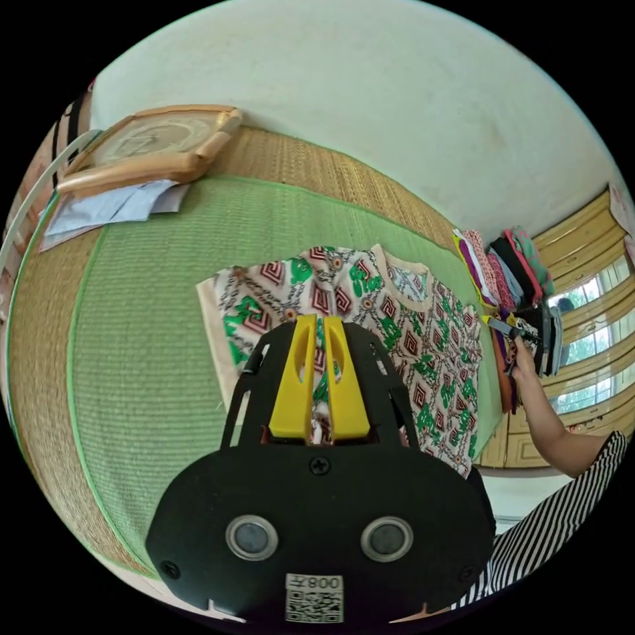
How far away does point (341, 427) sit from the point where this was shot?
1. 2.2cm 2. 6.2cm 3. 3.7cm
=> 2
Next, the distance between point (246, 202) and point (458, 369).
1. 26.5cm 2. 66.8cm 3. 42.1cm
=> 2
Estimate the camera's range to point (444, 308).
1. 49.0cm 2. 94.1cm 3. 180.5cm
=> 1
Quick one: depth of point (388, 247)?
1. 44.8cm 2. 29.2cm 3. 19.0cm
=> 1
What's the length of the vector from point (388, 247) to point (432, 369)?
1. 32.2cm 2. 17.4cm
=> 1
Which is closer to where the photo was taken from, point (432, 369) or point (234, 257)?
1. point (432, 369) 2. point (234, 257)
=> 2
